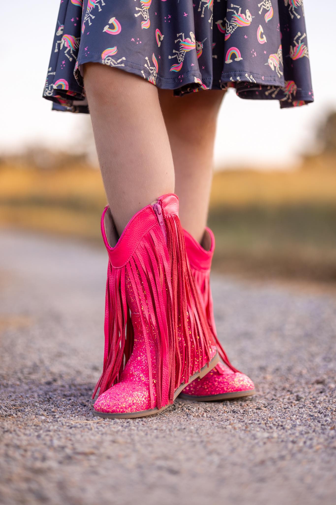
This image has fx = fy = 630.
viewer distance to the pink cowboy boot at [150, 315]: 68 cm
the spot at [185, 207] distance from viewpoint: 79 cm
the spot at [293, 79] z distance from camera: 78 cm
